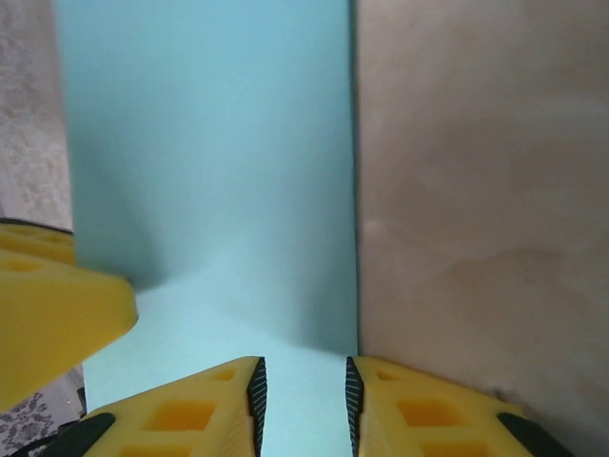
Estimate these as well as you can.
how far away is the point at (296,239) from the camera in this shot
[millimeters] It's 91 millimeters away.
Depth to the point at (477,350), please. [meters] Somewhere near 0.070 meters.
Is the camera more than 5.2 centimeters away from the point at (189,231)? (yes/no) yes
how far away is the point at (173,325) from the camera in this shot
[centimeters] 11.5 centimeters from the camera.
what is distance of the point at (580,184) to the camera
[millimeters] It's about 51 millimeters away.
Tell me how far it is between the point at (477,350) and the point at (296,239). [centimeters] ~4.5 centimeters
